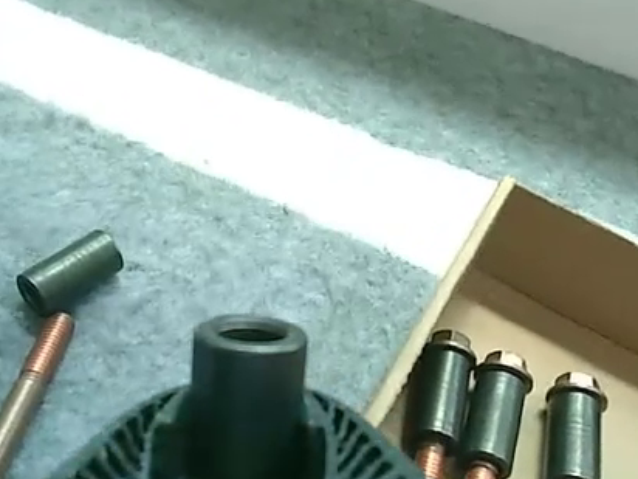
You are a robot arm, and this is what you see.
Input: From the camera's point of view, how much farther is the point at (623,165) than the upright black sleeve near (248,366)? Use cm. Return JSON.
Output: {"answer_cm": 27.6}
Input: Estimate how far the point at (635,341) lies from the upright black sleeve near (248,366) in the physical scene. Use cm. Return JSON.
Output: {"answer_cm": 22.8}
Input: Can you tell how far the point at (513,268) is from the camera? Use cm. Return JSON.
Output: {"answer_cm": 29.5}
